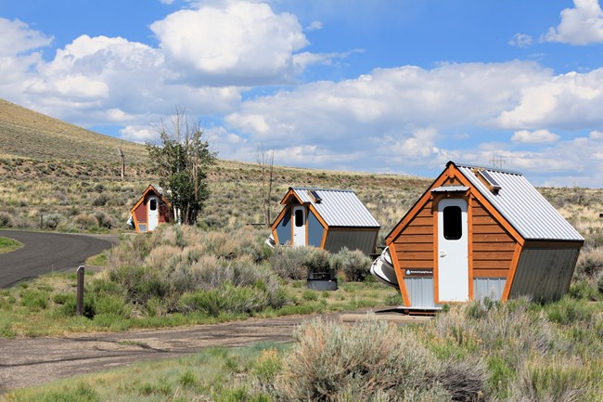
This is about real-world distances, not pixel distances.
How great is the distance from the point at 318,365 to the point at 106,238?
36.6 metres

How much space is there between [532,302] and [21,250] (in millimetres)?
22278

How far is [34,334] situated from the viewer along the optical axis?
15312 mm

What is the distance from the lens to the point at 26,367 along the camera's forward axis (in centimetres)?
1166

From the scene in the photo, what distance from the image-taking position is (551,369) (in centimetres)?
825

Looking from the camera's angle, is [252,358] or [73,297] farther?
[73,297]

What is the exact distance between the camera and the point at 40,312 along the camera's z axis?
58.7 feet

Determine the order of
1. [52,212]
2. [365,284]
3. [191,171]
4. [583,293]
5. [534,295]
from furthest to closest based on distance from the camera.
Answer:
[52,212]
[191,171]
[365,284]
[583,293]
[534,295]

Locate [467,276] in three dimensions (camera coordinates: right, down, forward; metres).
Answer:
(3.61, 1.64, 17.30)

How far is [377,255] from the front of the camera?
28.6 m

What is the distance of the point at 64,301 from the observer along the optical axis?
19.0 m

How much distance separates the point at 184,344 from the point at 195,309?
4495mm

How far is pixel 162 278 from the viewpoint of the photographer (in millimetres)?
19641

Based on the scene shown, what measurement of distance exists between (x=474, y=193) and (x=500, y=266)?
1670 millimetres

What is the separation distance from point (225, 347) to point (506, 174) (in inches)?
382

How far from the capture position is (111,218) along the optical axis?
55.9 meters

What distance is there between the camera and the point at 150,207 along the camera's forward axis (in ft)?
160

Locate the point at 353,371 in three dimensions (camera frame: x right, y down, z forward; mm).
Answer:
(506, 1646, 7656)

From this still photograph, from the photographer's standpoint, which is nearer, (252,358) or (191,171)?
(252,358)

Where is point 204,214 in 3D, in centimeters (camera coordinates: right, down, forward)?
(-714, 102, 5847)

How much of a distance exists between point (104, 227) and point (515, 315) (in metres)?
44.4

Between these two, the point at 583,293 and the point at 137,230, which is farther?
the point at 137,230

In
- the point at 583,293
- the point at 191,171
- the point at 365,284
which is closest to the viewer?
the point at 583,293
